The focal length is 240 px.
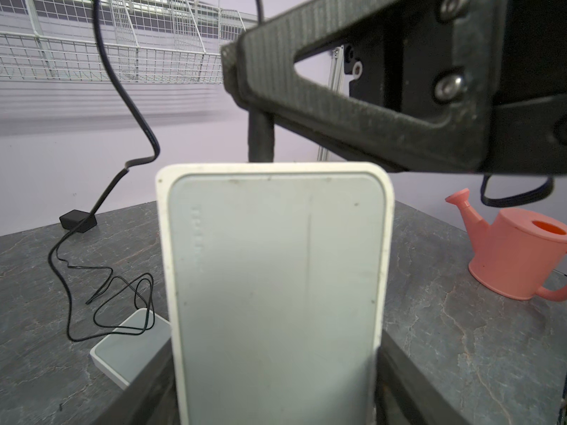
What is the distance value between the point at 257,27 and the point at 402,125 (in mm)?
49

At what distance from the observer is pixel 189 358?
7.8cm

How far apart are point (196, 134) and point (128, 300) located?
427mm

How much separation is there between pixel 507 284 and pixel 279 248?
520 millimetres

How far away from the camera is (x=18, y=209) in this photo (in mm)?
452

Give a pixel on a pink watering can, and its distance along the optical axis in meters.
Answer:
(518, 254), 0.398 meters

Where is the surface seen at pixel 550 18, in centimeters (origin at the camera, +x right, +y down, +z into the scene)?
(7.2, -4.9, 6.6)

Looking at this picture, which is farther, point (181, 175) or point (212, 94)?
point (212, 94)

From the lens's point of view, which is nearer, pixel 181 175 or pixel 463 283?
pixel 181 175

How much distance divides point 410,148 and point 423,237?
1.850ft

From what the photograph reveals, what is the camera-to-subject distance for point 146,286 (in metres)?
0.369

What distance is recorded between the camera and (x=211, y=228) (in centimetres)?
7.2

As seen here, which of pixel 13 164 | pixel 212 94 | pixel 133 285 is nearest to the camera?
pixel 133 285

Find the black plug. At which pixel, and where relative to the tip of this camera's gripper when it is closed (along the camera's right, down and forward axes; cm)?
(260, 135), offset (-0.2, -7.1, -2.3)

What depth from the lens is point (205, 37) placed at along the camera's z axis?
542mm

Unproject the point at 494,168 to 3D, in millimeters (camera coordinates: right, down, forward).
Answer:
(67, -13, 79)

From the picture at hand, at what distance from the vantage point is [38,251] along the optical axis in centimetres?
40.8

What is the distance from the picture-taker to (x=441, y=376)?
30.1cm

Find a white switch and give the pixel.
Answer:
[275, 287]

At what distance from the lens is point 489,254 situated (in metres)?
0.433
